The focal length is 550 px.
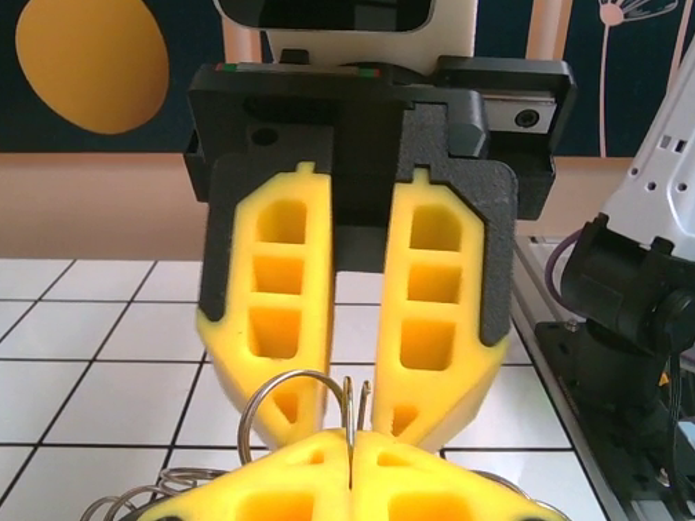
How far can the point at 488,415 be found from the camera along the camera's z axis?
0.436 m

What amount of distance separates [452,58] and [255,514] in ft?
0.382

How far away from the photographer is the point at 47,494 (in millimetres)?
363

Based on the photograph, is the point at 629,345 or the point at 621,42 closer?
the point at 629,345

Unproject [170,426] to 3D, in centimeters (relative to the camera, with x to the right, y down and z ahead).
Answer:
(-13.7, 12.9, 42.0)

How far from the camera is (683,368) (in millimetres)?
480

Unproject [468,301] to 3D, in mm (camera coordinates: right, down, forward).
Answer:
(24, 8, 110)

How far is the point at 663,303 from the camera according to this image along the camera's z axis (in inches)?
14.13

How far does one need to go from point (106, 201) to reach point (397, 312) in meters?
0.690

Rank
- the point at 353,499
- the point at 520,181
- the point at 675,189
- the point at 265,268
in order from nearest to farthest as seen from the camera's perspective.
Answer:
the point at 353,499 < the point at 265,268 < the point at 520,181 < the point at 675,189

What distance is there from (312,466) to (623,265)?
35.2cm

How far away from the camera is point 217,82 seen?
0.429ft

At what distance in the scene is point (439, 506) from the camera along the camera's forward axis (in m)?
0.072

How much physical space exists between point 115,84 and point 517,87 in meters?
0.626

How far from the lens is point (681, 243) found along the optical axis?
1.140 ft

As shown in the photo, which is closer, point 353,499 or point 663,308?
point 353,499

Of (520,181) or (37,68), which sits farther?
(37,68)

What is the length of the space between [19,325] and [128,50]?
1.092ft

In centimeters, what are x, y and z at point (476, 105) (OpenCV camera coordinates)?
(3.0, -3.6, 12.8)

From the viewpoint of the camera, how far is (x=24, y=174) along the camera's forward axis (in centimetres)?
69.7

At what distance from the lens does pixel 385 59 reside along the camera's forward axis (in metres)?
0.144

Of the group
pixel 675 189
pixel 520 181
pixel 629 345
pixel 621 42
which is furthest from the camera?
pixel 621 42

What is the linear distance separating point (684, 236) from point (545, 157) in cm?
25.2
